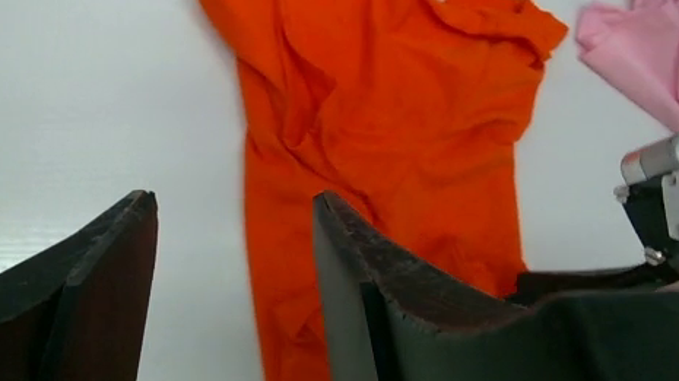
1. Which way should the gripper move sideways to line up with the orange t-shirt at (392, 76), left or right?
Right.
2. Is it true that advancing the gripper 300 mm would make its fingertips overshoot the orange t-shirt at (392, 76)? Write 1 for yes and 0 for no.
1
